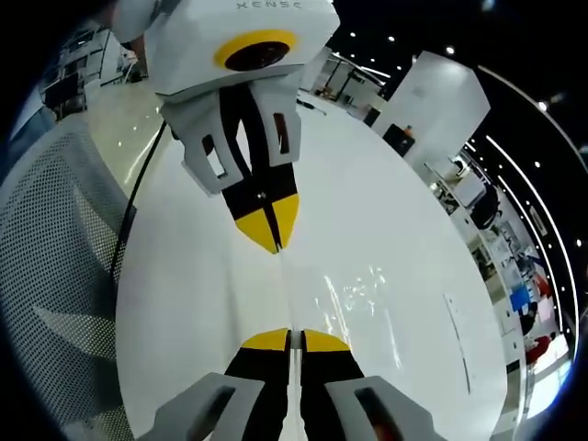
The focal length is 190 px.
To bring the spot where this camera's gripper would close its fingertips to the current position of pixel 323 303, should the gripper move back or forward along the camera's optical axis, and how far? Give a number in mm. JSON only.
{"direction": "forward", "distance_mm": 94}

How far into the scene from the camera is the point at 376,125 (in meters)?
2.399

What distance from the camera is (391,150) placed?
1.054m

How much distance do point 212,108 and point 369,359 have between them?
28.8cm

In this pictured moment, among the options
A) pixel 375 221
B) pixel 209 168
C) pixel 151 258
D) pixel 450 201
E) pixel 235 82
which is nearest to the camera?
pixel 235 82

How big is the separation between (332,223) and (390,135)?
95.11 inches

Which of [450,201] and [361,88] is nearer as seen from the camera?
[450,201]

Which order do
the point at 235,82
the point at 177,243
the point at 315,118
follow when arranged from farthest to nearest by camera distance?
the point at 315,118 > the point at 177,243 > the point at 235,82

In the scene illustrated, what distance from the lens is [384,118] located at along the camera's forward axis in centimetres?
225.9

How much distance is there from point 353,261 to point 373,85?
18.606ft

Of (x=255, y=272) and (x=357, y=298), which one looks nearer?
(x=255, y=272)

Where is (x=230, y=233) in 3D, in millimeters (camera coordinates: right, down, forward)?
(-81, 2, 228)

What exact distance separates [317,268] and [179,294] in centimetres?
17.1

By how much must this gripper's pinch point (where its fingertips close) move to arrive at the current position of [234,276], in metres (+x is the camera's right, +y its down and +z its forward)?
(-0.077, -0.008, 0.070)

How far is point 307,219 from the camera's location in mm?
301

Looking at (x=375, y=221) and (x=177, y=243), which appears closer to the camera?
(x=177, y=243)

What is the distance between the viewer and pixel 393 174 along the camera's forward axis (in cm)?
69.0

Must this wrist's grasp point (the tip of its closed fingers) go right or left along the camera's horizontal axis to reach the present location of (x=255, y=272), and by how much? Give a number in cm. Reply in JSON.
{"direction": "left", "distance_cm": 5.6}

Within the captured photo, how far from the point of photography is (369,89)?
387.0 cm

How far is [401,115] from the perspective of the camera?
6.609 feet

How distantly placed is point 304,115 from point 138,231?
29.43 inches

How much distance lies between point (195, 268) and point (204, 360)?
96 mm

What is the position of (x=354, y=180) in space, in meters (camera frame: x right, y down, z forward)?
(0.150, -0.134, 0.467)

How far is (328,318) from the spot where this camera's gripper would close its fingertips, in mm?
100

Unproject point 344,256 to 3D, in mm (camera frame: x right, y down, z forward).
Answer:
(74, 37, 285)

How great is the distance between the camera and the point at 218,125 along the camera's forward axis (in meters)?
0.086

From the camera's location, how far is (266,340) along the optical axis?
8.6cm
